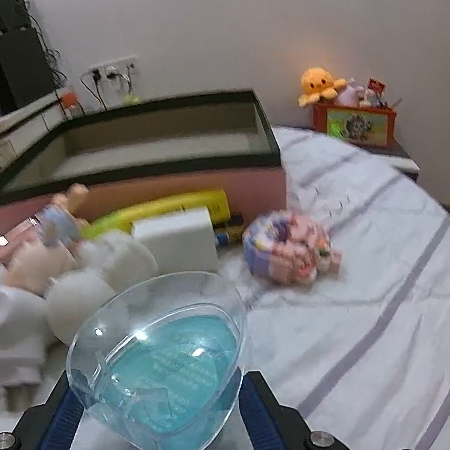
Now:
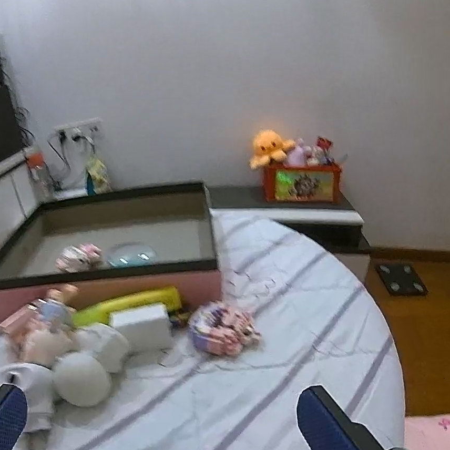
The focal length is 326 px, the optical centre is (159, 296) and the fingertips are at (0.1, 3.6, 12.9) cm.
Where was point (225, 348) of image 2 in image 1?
[295, 273]
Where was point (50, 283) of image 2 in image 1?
[58, 190]
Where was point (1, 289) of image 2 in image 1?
[0, 206]
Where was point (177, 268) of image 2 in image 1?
[225, 163]
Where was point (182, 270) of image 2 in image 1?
[231, 166]
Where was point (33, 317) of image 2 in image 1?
[31, 232]
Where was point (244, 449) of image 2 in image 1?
[325, 428]
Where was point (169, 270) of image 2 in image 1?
[213, 166]
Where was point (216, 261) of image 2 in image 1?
[279, 156]
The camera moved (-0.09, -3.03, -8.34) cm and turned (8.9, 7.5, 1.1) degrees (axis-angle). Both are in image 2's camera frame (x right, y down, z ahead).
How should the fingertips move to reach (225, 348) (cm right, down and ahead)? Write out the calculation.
Match in image 1: (295, 273)
Lens distortion: too large to triangulate
Estimated depth ≈ 26.8 cm
Right of the camera = (x − centre x) × depth ÷ focal length = (225 − 159) × 26.8 ÷ 326 = 5.4 cm
Down from the camera = (y − centre y) × depth ÷ focal length = (348 − 296) × 26.8 ÷ 326 = 4.3 cm
Offset = (right, down, depth) − fingertips = (5.4, 4.3, 26.8) − (0.1, 3.6, 12.9) = (5.3, 0.7, 13.9) cm
Between the fingers? no
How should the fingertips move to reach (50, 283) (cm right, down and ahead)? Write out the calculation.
Match in image 1: (58, 190)
Lens distortion: too large to triangulate
Estimated depth ≈ 31.8 cm
Right of the camera ≈ -11.2 cm
Down from the camera ≈ -1.4 cm
Offset = (right, down, depth) − fingertips = (-11.2, -1.4, 31.8) − (0.1, 3.6, 12.9) = (-11.3, -5.0, 18.9) cm
Between the fingers? no
